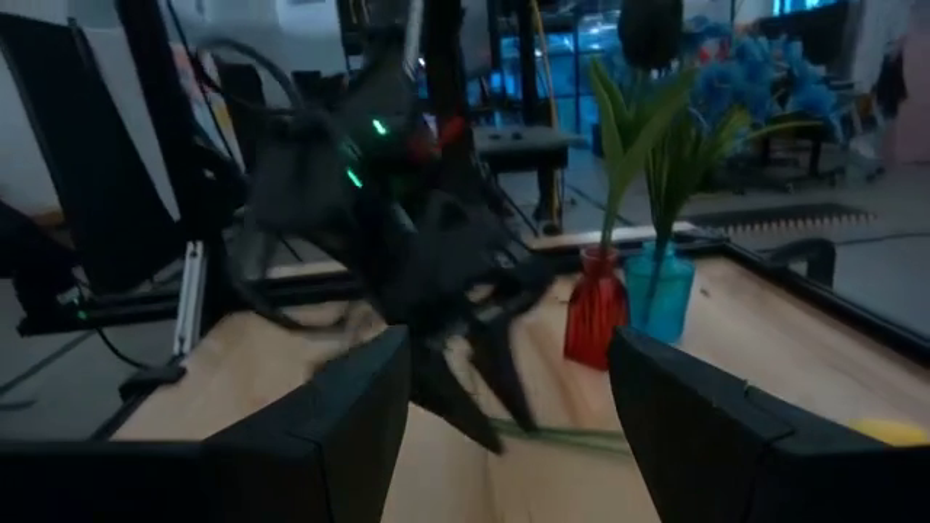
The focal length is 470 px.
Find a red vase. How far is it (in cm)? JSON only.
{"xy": [599, 305], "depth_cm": 43.9}
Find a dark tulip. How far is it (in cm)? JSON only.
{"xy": [657, 23], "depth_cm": 27.9}
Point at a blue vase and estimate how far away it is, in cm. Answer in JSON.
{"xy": [660, 324], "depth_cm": 47.8}
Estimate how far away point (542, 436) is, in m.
0.369
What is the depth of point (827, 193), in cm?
373.8
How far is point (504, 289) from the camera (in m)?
0.321
